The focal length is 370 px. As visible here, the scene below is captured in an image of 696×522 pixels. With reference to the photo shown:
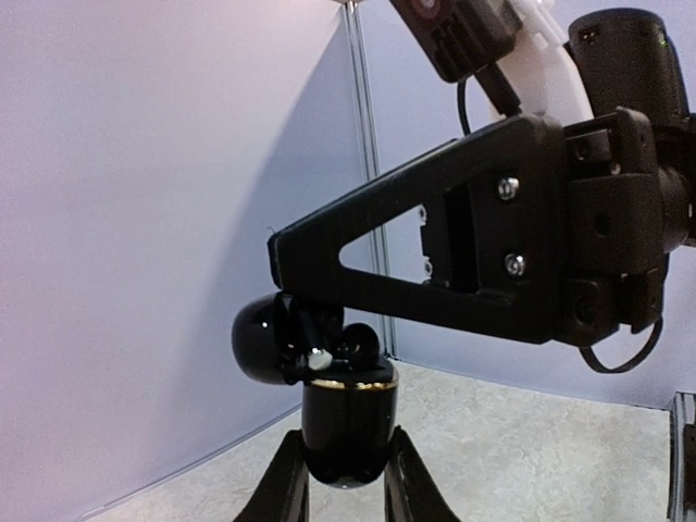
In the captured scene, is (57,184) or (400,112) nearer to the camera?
(57,184)

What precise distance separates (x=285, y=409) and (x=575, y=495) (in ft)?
1.910

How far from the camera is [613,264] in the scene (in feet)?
0.262

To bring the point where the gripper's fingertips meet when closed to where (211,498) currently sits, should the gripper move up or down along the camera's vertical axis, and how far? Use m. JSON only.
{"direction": "down", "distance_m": 0.333}

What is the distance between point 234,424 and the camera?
2.133 feet

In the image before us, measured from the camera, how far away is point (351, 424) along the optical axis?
7.4 centimetres

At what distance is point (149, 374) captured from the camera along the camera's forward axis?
1.741ft

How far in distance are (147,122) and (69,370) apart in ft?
1.328

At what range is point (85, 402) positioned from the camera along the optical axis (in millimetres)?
446

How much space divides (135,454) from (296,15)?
3.078 feet

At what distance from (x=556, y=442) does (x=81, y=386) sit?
770 millimetres

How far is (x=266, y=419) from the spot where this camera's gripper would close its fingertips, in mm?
697

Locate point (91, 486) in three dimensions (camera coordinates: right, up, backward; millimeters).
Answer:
(-421, -384, -433)

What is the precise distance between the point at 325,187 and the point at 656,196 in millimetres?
762

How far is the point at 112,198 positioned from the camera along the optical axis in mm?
481

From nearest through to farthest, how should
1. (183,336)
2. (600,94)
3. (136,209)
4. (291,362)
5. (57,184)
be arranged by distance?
1. (291,362)
2. (600,94)
3. (57,184)
4. (136,209)
5. (183,336)

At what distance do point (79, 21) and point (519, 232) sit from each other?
0.658 meters

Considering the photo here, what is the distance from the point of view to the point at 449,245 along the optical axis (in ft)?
0.389

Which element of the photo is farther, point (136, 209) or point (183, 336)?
point (183, 336)

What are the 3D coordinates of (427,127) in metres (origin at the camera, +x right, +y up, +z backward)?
(0.186, 0.288, -0.789)

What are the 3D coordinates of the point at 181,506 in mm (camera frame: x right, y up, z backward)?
(-260, -397, -455)

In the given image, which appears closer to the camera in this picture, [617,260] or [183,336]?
[617,260]

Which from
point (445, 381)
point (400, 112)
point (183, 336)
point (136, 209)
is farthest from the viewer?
point (400, 112)

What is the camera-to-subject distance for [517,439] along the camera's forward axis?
21.07 inches

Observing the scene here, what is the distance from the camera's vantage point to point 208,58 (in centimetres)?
57.5

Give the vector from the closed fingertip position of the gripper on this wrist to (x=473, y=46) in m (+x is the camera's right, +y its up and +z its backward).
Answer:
(0.042, 0.122, -0.012)

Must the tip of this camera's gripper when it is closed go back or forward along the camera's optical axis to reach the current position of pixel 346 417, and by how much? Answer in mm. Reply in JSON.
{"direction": "back", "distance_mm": 19}
